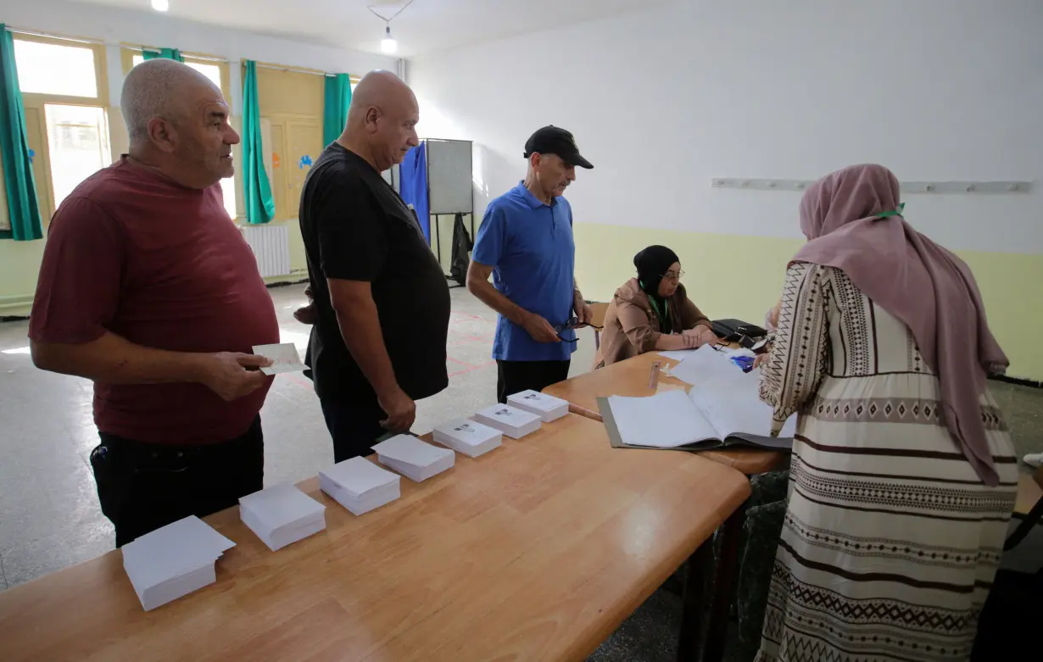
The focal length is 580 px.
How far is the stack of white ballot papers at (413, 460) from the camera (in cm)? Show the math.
Endpoints: (376, 444), (445, 470)
True size ≈ 15.4 cm
Apparent size = √((445 − 376)² + (470 − 444)²) = 74 px
Distance from the camera = focal length × true size ÷ apparent size = 580 × 15.4 ÷ 74 = 120.7 cm
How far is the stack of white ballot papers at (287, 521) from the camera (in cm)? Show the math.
Endpoints: (252, 531), (320, 502)
True size ≈ 12.5 cm
Apparent size = √((320 − 252)² + (531 − 502)²) = 74 px
Distance from the camera = focal length × true size ÷ apparent size = 580 × 12.5 ÷ 74 = 98.0 cm
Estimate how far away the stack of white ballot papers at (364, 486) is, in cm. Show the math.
Endpoints: (319, 486), (400, 486)
True size ≈ 15.1 cm
Apparent size = 400 − 319 = 81 px
Distance from the camera = focal length × true size ÷ apparent size = 580 × 15.1 ÷ 81 = 108.1 cm
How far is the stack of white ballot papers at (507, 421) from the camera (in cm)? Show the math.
Endpoints: (478, 411), (536, 430)
True size ≈ 15.2 cm
Apparent size = √((536 − 478)² + (430 − 411)²) = 61 px
Distance from the camera = focal length × true size ÷ apparent size = 580 × 15.2 ÷ 61 = 144.5 cm
